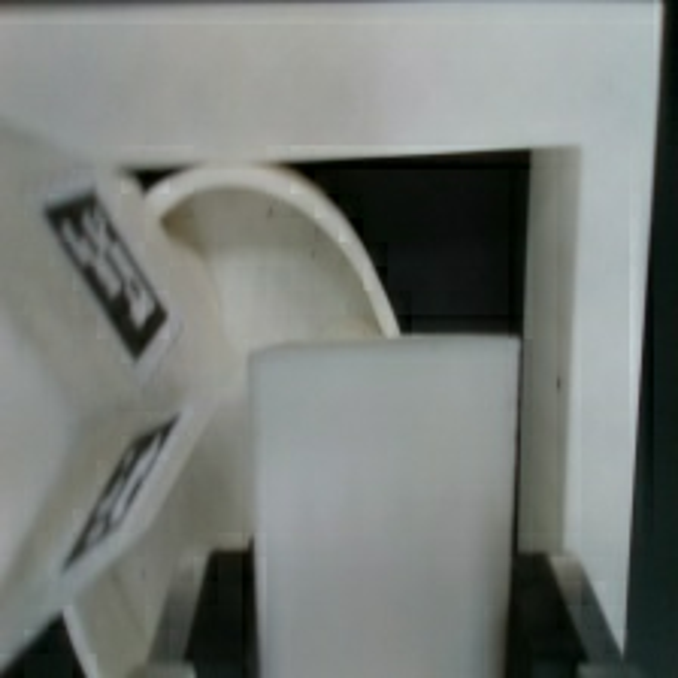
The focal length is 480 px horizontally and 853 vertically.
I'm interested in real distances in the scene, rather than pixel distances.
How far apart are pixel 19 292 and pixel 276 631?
1.65 inches

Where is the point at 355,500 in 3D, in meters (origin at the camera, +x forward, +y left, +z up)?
(0.070, -0.002, -0.014)

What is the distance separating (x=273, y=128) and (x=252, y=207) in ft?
0.073

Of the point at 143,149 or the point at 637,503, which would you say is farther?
the point at 637,503

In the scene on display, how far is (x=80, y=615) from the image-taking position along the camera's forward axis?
135 millimetres

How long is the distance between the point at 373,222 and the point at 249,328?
43 millimetres

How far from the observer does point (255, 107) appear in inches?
4.64

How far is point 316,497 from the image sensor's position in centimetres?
7.0

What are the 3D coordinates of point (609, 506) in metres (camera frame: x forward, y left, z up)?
(0.138, -0.077, -0.028)

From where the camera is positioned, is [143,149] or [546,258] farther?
[546,258]

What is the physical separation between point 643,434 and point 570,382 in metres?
0.058

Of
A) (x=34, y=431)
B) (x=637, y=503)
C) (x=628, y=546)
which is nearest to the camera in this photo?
(x=34, y=431)

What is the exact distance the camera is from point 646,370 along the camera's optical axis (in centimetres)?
16.7

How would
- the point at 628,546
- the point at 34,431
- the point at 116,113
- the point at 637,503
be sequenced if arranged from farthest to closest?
the point at 637,503, the point at 628,546, the point at 116,113, the point at 34,431

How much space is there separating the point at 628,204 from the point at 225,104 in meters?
0.105

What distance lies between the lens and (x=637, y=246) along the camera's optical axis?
129 millimetres

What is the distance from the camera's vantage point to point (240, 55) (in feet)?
0.381

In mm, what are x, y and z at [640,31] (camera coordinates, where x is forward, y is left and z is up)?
(122, -76, 43)

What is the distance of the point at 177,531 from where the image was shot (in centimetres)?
15.6

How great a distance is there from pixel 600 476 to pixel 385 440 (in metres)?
0.096

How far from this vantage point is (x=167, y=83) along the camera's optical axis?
11.6 centimetres

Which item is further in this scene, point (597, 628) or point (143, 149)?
point (143, 149)

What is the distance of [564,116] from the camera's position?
12.4 cm
